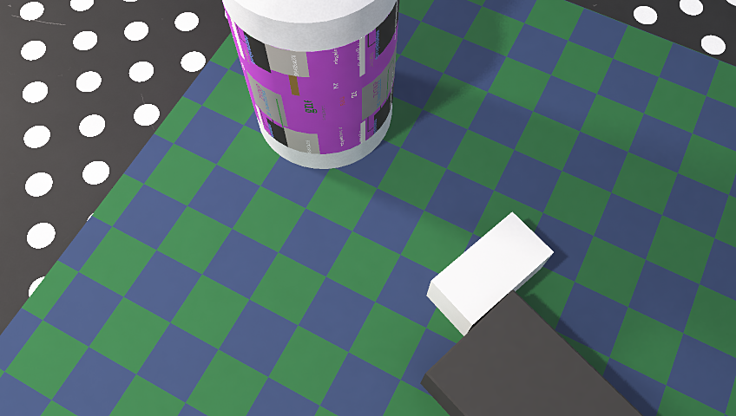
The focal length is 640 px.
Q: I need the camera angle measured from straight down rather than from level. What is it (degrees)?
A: 24 deg
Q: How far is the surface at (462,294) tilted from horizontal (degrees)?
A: 0 deg
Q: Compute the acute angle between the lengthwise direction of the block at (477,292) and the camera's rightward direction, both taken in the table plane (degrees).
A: 41 deg
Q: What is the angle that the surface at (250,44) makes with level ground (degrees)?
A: 90 deg
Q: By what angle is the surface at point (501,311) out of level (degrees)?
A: 1 deg
